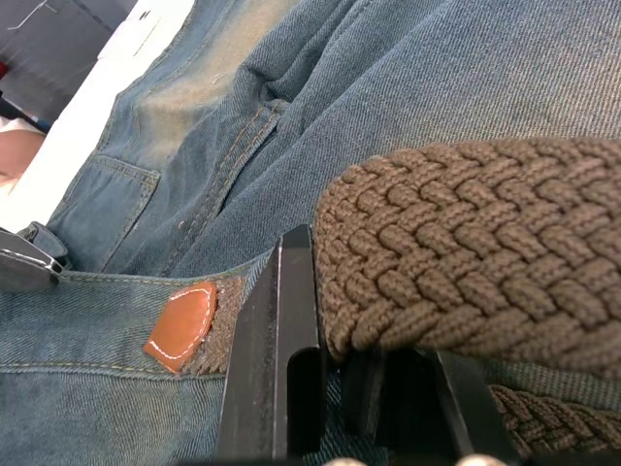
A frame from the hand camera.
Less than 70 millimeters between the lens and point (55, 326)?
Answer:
No.
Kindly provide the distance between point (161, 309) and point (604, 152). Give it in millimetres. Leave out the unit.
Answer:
126
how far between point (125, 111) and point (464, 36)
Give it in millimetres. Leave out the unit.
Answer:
305
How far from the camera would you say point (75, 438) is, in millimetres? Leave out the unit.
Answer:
118
